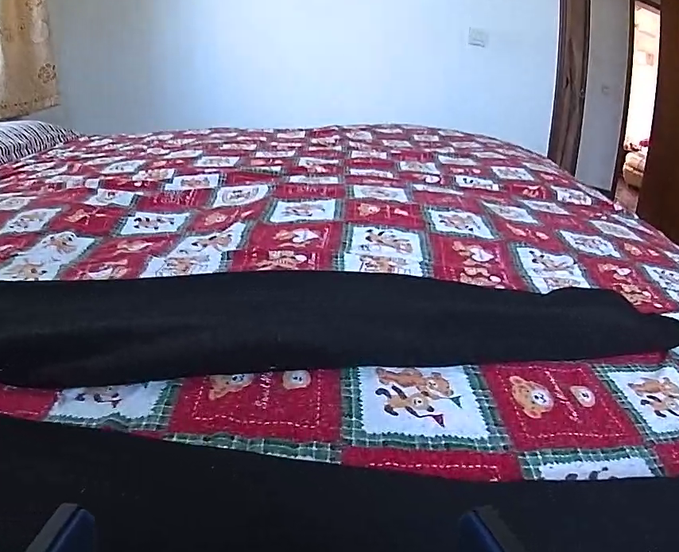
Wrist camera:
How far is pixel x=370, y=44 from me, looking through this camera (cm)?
208.8cm.

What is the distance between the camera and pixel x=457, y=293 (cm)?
39.0cm.

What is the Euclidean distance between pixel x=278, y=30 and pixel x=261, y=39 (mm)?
89mm.

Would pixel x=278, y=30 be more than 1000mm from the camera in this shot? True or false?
True.

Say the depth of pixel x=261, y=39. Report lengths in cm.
205.7cm.

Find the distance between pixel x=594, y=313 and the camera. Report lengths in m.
0.381m.

